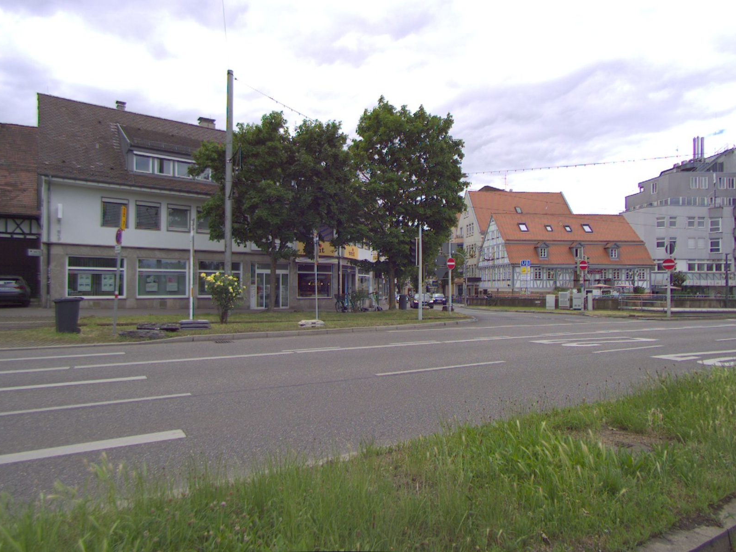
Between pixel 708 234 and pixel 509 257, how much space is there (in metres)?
33.8

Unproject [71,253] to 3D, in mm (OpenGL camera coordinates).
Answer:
(-15210, 1103, -22488)

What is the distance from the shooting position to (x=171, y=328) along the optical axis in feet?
38.7

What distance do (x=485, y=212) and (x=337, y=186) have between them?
53.7 metres

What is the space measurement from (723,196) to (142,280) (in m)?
80.2

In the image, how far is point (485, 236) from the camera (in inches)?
2553

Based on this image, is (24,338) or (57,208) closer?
(24,338)

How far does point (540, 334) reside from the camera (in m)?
13.7

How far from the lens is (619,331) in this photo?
14.9 metres

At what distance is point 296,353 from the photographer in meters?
9.35

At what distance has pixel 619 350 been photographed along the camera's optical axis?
1042 cm

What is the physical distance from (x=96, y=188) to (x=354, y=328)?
17099 millimetres

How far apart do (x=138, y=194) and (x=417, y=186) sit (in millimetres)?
16253

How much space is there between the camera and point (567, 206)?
7564 centimetres

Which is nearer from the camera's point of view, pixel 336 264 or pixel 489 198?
pixel 336 264

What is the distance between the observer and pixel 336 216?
75.2 feet

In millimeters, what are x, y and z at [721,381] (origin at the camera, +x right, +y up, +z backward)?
(3550, -1018, -4761)

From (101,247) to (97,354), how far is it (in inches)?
674

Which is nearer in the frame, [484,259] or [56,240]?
[56,240]

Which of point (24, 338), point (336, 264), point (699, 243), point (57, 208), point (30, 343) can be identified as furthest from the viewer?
point (699, 243)

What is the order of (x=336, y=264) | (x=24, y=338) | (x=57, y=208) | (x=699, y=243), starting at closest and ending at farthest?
(x=24, y=338) < (x=57, y=208) < (x=336, y=264) < (x=699, y=243)

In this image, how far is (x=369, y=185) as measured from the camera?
75.0 feet

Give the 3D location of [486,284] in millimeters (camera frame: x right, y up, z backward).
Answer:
(16549, -1190, -64481)
